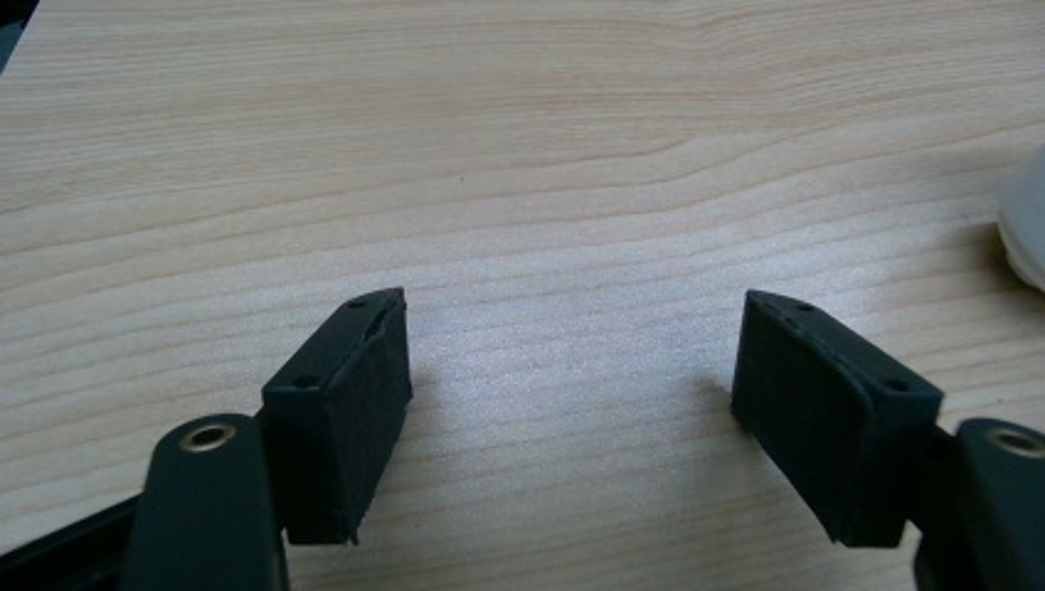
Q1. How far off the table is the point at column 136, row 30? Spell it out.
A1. zero millimetres

